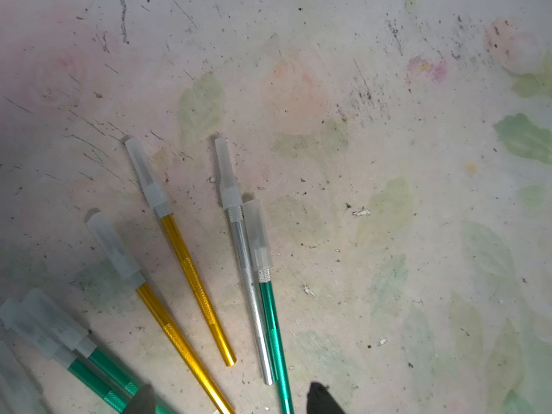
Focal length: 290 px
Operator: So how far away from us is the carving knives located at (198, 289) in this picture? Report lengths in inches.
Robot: The camera is 6.5 inches from the carving knives located at (198, 289).
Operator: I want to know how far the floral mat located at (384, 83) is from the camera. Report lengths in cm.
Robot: The depth is 20.7 centimetres.
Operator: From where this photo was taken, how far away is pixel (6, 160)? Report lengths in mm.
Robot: 150 millimetres.
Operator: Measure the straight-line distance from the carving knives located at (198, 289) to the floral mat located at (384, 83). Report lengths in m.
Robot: About 0.172 metres apart.
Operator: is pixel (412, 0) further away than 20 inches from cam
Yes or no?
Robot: No.
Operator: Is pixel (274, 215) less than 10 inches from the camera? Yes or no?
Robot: Yes.
